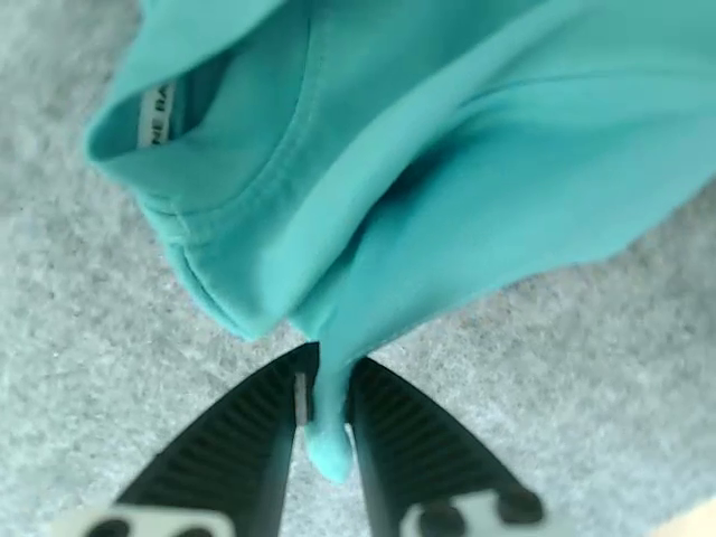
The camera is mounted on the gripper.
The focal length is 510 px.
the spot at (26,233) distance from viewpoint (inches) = 5
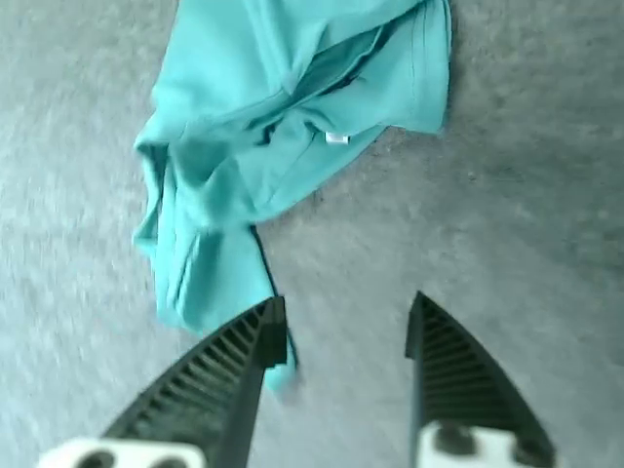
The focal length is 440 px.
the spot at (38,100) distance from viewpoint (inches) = 9
